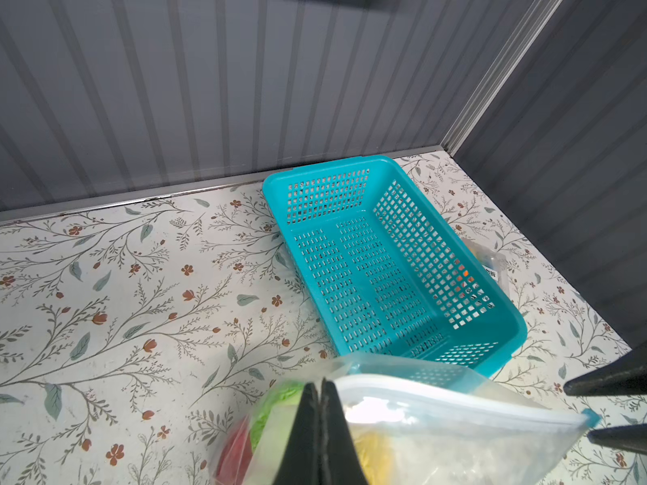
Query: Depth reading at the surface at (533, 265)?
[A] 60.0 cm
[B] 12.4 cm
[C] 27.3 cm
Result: [A] 60.0 cm
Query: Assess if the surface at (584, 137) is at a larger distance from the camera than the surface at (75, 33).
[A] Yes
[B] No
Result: [A] Yes
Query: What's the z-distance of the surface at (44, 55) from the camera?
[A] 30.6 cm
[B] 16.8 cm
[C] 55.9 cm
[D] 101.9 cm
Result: [A] 30.6 cm
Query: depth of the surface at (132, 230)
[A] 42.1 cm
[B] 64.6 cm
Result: [A] 42.1 cm
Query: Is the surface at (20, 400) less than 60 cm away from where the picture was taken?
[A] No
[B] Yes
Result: [B] Yes
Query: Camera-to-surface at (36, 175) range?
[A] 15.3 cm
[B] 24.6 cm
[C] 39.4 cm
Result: [C] 39.4 cm
